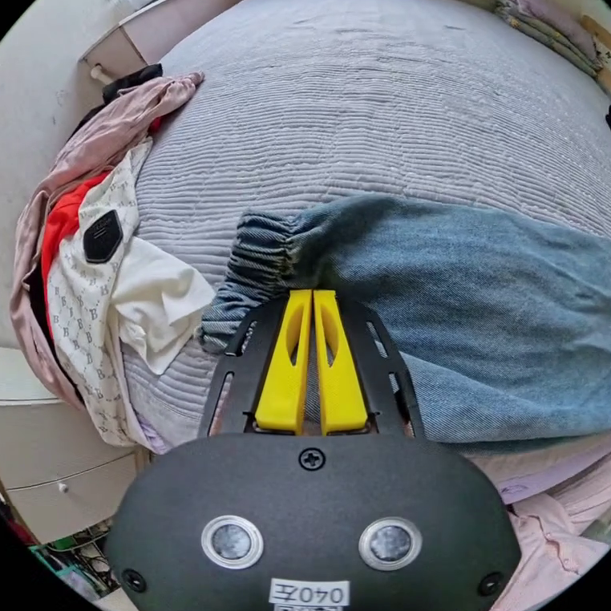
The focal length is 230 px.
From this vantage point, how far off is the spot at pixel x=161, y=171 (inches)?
9.8 in

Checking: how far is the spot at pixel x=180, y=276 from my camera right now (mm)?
181 mm

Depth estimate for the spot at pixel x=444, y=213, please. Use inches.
6.5 in

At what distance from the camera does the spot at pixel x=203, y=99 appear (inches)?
10.8 in

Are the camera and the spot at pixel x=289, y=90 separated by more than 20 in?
no

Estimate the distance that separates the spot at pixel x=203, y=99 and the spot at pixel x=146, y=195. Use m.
0.223 m

